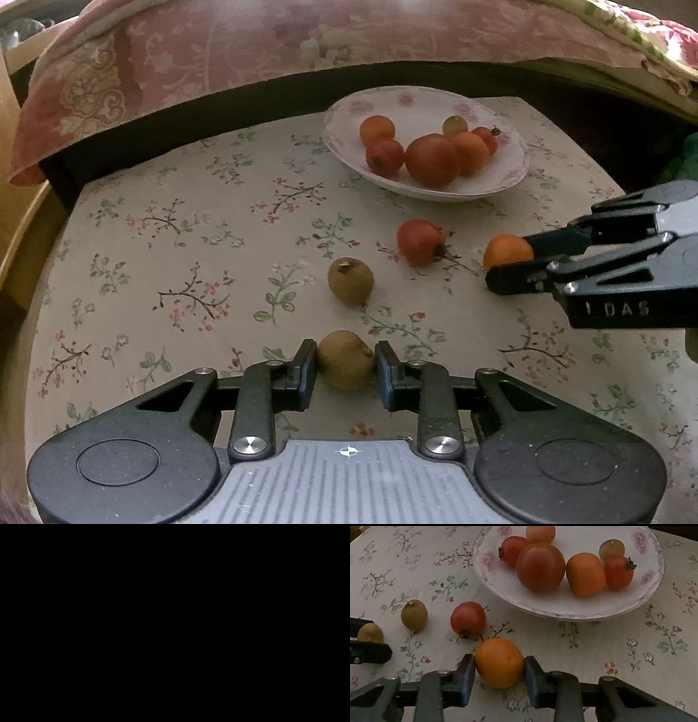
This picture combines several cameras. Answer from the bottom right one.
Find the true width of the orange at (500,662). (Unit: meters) 0.032 meters
